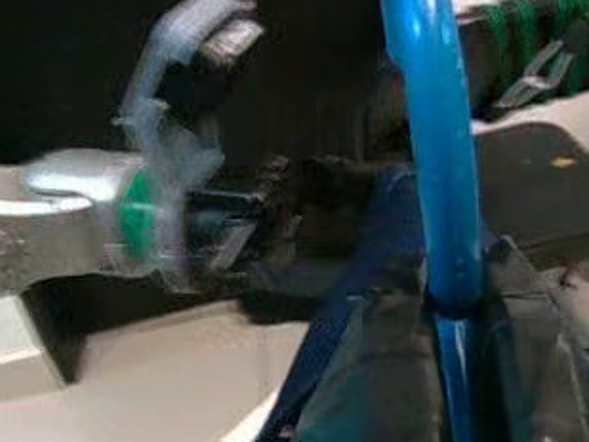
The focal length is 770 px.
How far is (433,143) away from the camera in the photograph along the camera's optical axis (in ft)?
0.265

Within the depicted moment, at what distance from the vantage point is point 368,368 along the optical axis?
75 millimetres

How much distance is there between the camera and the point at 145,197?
0.357 m

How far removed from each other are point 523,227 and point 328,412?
1005 millimetres

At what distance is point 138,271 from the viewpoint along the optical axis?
14.72 inches

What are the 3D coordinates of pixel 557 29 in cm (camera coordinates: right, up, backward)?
(31.2, 22.7, -87.6)

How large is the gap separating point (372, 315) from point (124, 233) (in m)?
0.292

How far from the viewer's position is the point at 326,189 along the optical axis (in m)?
0.382

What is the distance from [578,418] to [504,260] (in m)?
0.028

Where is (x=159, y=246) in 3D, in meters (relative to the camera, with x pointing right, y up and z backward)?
(-0.060, -0.011, -0.358)

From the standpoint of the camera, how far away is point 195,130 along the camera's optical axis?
0.348m

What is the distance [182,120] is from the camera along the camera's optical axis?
0.341 m

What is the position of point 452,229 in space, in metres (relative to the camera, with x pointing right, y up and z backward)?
(0.018, -0.001, -0.085)

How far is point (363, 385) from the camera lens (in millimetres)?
73

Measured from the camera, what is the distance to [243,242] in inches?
13.58
